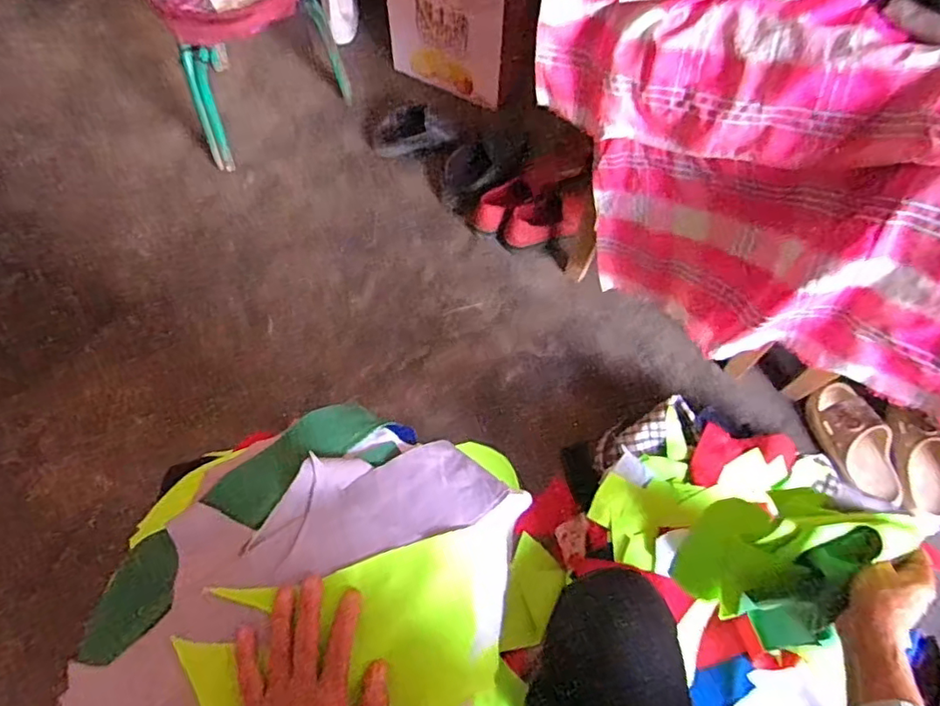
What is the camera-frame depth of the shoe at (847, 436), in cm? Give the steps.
Edge pixels: (813, 392), (900, 505)
Real size across the view ≈ 24.0 cm
Size in the image = √((900 - 813)² + (505 - 392)²) = 143 px
Focal length ≈ 590 px
Depth = focal length × real size / size in the image = 590 × 24.0 / 143 = 99.0 cm
